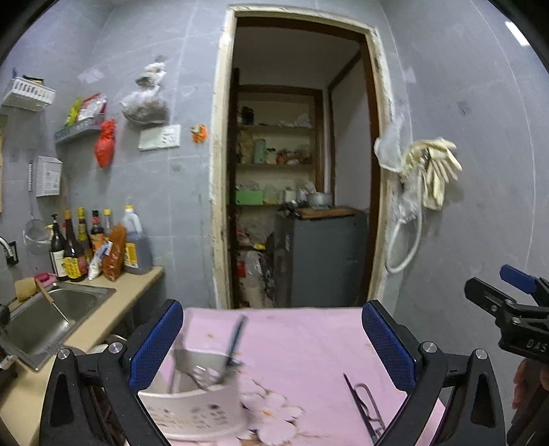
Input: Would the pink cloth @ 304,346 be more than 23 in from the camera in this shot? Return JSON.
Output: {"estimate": false}
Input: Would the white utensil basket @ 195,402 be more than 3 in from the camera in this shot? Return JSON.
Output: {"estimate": true}
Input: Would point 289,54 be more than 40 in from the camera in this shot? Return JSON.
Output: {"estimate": true}
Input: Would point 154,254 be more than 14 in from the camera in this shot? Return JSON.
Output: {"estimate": true}
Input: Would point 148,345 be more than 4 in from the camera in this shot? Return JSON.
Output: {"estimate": false}
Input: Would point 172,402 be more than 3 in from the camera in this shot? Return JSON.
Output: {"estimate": true}
